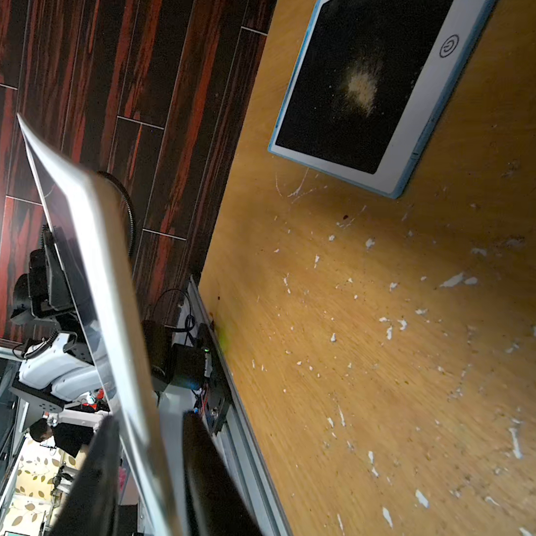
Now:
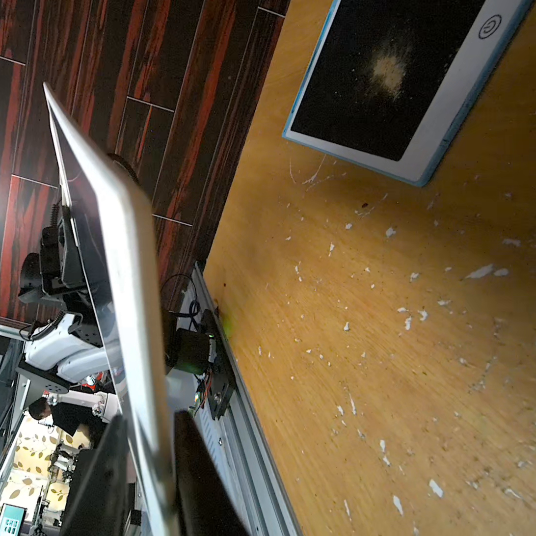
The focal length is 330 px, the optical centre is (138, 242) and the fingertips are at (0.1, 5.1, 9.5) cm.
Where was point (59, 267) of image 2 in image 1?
[47, 290]
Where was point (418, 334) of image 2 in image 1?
[399, 343]
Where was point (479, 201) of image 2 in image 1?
[448, 211]
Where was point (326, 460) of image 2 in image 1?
[319, 474]
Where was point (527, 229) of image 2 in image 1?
[492, 238]
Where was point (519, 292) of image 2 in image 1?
[487, 300]
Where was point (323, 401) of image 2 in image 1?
[314, 413]
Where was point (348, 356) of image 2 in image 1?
[335, 367]
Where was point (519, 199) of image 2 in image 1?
[483, 209]
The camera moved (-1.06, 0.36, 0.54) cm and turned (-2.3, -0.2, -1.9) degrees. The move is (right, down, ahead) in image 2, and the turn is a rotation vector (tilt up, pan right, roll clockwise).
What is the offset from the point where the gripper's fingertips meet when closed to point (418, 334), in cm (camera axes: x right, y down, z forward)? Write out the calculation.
In image 1: (399, 343)
Lens distortion: small
Without the rotation = (399, 343) rotated by (2.3, 0.2, 1.9) degrees = (395, 337)
Disparity in x = 395 - 418 = -23 px
Pixels from centre = 395 - 138 = 257 px
Depth = (focal length * move right - pixels from centre * move ahead) / disparity = (330 * (-1.06) - 257 * 0.54) / (-23) = (-349.8 - 138.78) / (-23) = -488.58 / (-23) = 21.2 cm
Right of the camera: about 18.0 cm
Down from the camera: about 5.5 cm
Offset = (right, down, depth) - fingertips = (18.0, 5.5, 21.2) - (0.1, 5.1, 9.5) = (17.9, 0.4, 11.7) cm
Between the fingers? no
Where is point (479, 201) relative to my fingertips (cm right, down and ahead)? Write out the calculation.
In image 1: (448, 211)
Lens distortion: small
Without the rotation = (448, 211) rotated by (2.3, 0.2, 1.9) degrees = (453, 208)
Disparity in x = 453 - 479 = -26 px
Pixels from centre = 453 - 138 = 315 px
Depth = (focal length * move right - pixels from centre * move ahead) / disparity = (330 * (-1.06) - 315 * 0.54) / (-26) = (-349.8 - 170.1) / (-26) = -519.9 / (-26) = 20.0 cm
Right of the camera: about 20.8 cm
Down from the camera: about -2.4 cm
Offset = (right, down, depth) - fingertips = (20.8, -2.4, 20.0) - (0.1, 5.1, 9.5) = (20.7, -7.5, 10.5) cm
Between the fingers? no
